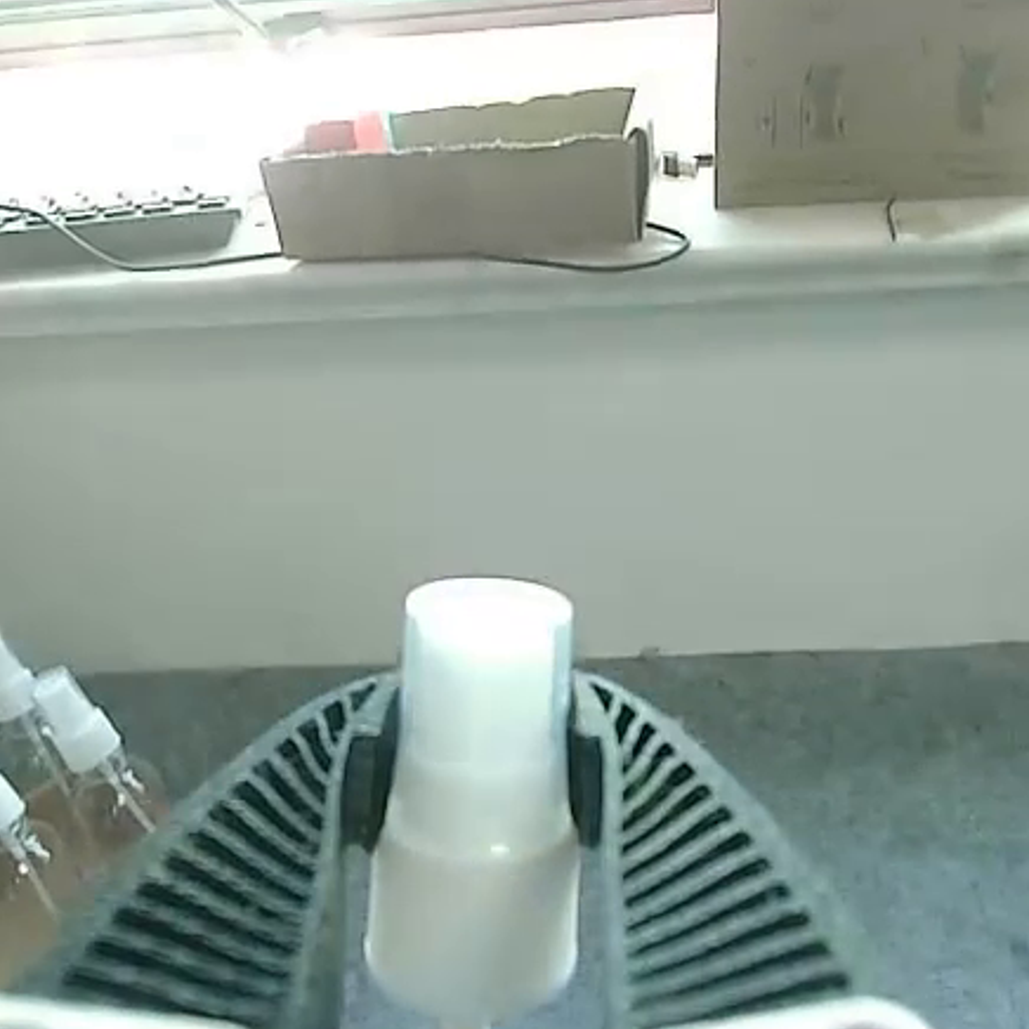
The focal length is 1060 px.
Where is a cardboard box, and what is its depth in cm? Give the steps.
Position in the image: (539, 178)
Edge pixels: (272, 209), (651, 162)
Apparent size = sqrt((651 - 272)^2 + (209 - 162)^2) = 382 px
Real size: about 18.3 cm
Depth = focal length * real size / apparent size = 1060 * 18.3 / 382 = 50.8 cm
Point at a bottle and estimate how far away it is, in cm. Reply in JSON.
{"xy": [20, 864], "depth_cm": 42.6}
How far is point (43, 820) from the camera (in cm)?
48.2
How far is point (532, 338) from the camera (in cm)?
55.6
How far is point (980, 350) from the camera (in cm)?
53.9
